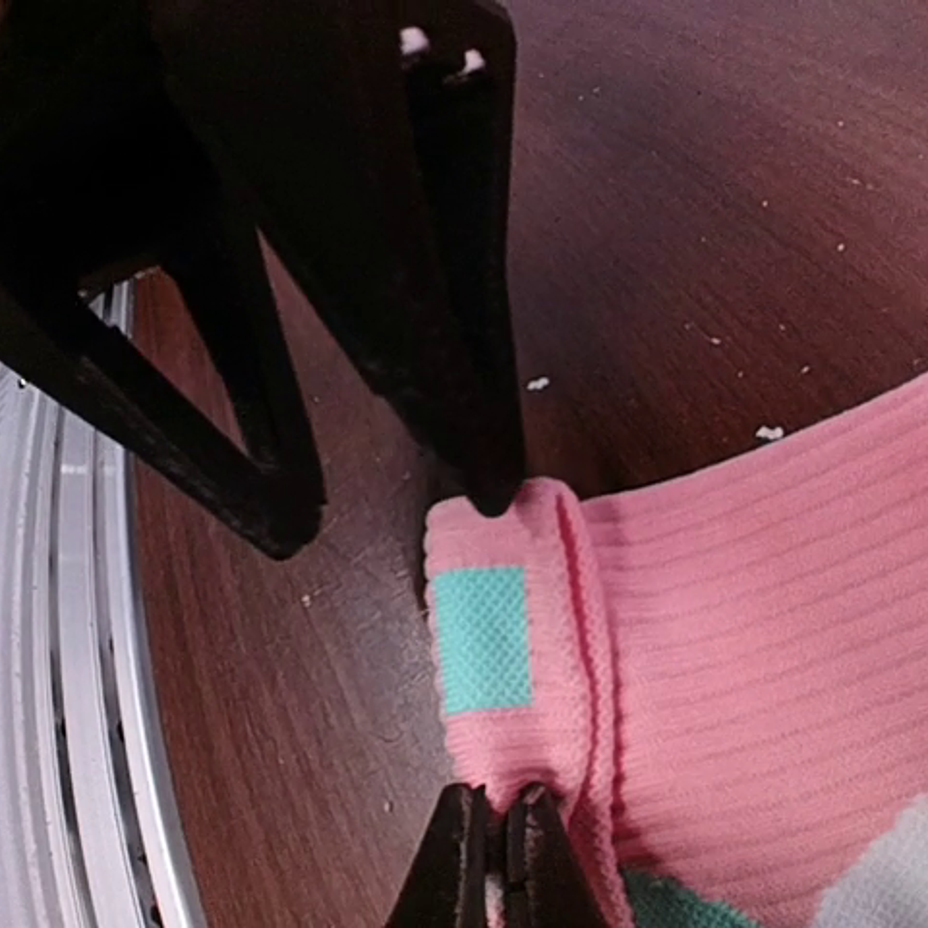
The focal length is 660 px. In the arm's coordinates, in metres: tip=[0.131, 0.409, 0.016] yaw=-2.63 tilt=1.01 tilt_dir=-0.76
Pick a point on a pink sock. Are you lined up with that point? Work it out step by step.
Pink sock: pixel (793, 667)
Where the gripper would land if lowered straight down: (523, 810)
Offset right in the image: about 0.047 m
Offset up in the image: about 0.017 m
Image right, in the arm's axes = (cos(yaw), sin(yaw)) = (cos(-2.63), sin(-2.63)) = (-0.872, -0.490)
Image up, in the arm's axes = (-sin(yaw), cos(yaw)) = (0.490, -0.872)
Move = offset right * image right + offset up * image up = 0.047 * (-0.872, -0.490) + 0.017 * (0.490, -0.872) = (-0.033, -0.038) m
Target = tip + move = (0.131, 0.409) + (-0.033, -0.038) = (0.098, 0.371) m
Length of the move = sqrt((-0.033)^2 + (-0.038)^2) = 0.050 m
Lined up (within 0.02 m)? 0.050 >= 0.02, so no
